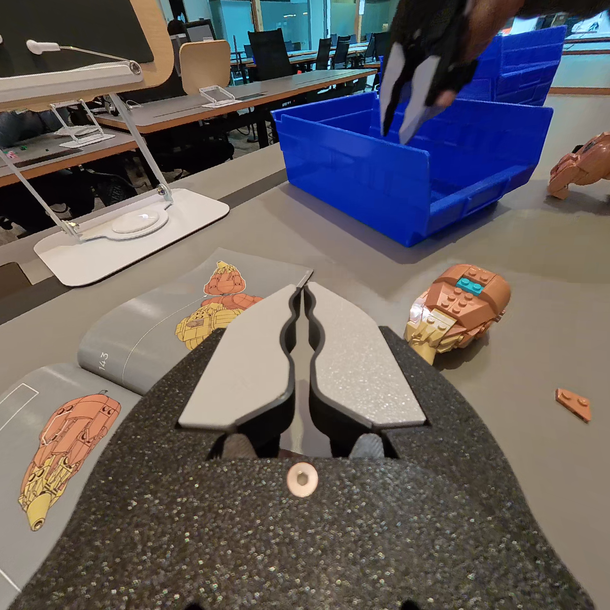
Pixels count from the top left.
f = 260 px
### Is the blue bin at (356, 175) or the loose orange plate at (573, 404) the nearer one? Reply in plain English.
The loose orange plate is nearer.

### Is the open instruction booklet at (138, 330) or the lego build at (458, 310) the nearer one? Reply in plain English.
The lego build is nearer.

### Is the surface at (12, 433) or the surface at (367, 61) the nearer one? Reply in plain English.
The surface at (12, 433) is nearer.

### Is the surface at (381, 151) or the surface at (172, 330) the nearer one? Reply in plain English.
The surface at (172, 330) is nearer.

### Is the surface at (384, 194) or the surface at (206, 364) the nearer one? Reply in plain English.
The surface at (206, 364) is nearer.

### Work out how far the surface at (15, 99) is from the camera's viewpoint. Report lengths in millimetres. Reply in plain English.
Estimated at 259 mm.

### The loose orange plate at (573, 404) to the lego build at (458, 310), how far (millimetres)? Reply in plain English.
The distance is about 90 mm.

